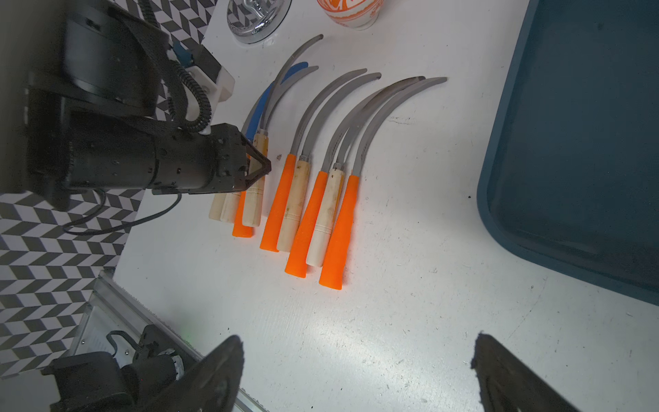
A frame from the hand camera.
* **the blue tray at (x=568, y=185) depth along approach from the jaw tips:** 159 mm
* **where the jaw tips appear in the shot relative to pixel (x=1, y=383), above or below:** above
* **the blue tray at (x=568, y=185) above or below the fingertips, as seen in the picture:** above
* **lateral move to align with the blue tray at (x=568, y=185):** right 227 mm
